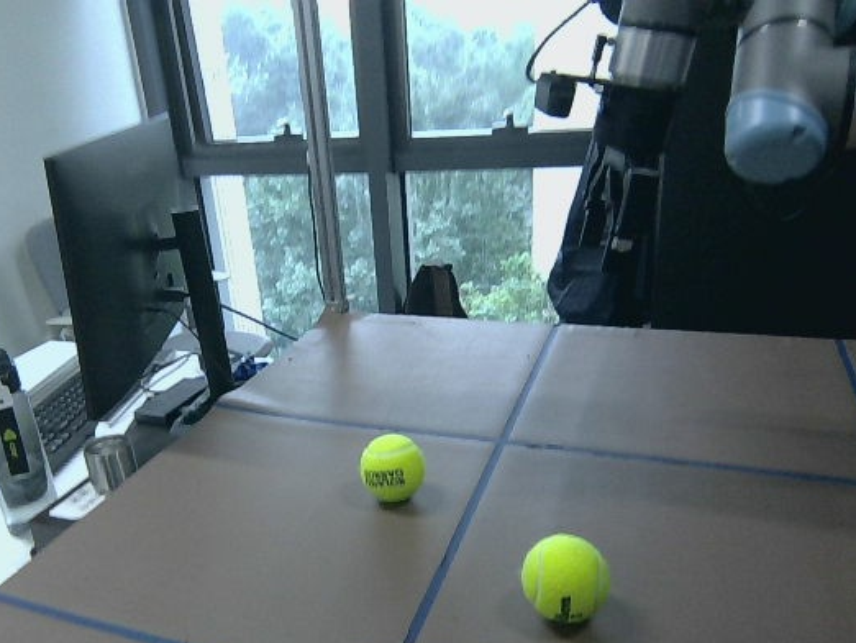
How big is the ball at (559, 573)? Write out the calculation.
Physical span ≈ 6.6 cm
Edge pixels: (533, 547), (596, 609)
Apparent span = √((596 - 533)² + (609 - 547)²) = 88 px
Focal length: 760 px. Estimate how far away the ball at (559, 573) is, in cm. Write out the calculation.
Depth = focal length · physical span / apparent span = 760 · 6.6 / 88 = 57.0 cm
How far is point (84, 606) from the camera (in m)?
0.680
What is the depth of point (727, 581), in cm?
64.7
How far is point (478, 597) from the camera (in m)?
0.652
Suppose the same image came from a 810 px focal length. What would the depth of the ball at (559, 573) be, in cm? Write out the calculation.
Depth = focal length · physical span / apparent span = 810 · 6.6 / 88 = 60.8 cm
